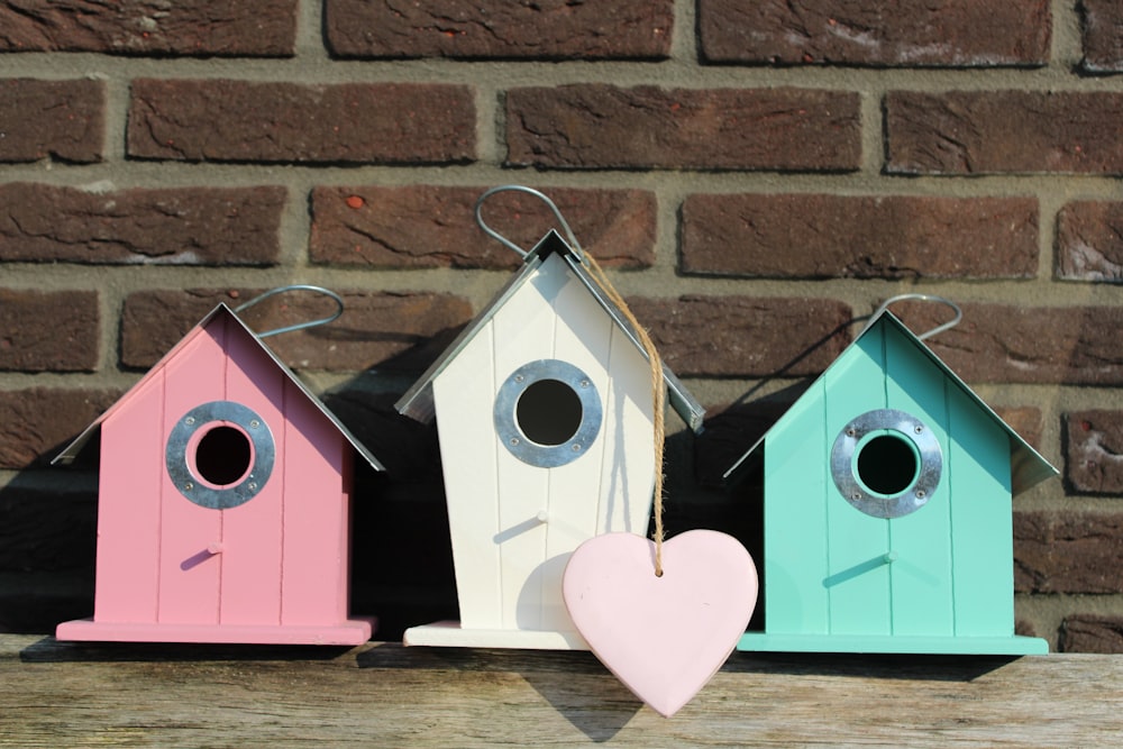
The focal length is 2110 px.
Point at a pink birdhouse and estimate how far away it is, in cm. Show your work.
Pixel: (224, 503)
Edge pixels: (220, 304), (224, 641)
Size in the image = √((224 - 220)² + (641 - 304)²) = 337 px
Physical size ≈ 18.1 cm
Depth = focal length × physical size / size in the image = 2110 × 18.1 / 337 = 113.3 cm
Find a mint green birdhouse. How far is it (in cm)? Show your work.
Pixel: (892, 510)
Edge pixels: (888, 651), (892, 314)
Size in the image = √((892 - 888)² + (651 - 314)²) = 337 px
Physical size ≈ 18.0 cm
Depth = focal length × physical size / size in the image = 2110 × 18.0 / 337 = 112.7 cm
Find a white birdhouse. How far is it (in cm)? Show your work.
Pixel: (539, 445)
Edge pixels: (502, 644), (573, 246)
Size in the image = √((573 - 502)² + (644 - 246)²) = 404 px
Physical size ≈ 21.6 cm
Depth = focal length × physical size / size in the image = 2110 × 21.6 / 404 = 112.8 cm
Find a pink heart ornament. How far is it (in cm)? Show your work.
Pixel: (660, 609)
Edge pixels: (564, 597), (750, 615)
Size in the image = √((750 - 564)² + (615 - 597)²) = 187 px
Physical size ≈ 9.8 cm
Depth = focal length × physical size / size in the image = 2110 × 9.8 / 187 = 110.6 cm
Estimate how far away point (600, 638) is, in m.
1.09
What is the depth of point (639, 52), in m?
1.29
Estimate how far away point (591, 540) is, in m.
1.10
